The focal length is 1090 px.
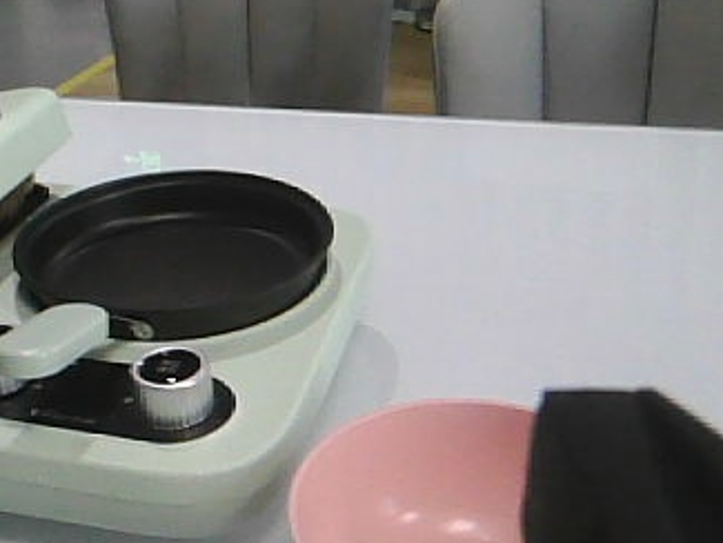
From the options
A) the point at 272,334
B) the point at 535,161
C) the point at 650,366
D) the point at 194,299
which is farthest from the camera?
the point at 535,161

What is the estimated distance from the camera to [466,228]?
29.36 inches

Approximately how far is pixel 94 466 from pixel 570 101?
3.451 ft

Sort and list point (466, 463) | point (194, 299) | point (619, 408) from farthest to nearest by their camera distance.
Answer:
1. point (194, 299)
2. point (466, 463)
3. point (619, 408)

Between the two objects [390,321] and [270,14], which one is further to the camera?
[270,14]

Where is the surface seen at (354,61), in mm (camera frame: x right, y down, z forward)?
(-9, -344, 1785)

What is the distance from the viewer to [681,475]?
0.309ft

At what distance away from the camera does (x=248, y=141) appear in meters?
0.90

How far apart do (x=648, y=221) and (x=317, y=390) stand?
35.6 centimetres

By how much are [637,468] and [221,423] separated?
352 millimetres

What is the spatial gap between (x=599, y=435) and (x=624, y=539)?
1.4cm

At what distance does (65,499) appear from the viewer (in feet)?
1.42

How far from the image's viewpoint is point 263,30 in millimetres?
1853

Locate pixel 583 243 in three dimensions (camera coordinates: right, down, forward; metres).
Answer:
(0.141, -0.019, 0.726)

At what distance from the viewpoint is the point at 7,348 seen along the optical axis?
16.27 inches

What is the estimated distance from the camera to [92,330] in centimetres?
44.0

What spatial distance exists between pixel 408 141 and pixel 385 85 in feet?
3.01

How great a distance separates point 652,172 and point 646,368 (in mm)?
276

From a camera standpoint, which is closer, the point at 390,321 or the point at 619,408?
the point at 619,408

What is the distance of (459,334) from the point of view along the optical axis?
0.62 m

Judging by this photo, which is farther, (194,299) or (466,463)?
(194,299)

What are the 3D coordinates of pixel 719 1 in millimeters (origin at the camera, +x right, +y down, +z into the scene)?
(405, -310, 1294)

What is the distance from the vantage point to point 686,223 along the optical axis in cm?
75.4
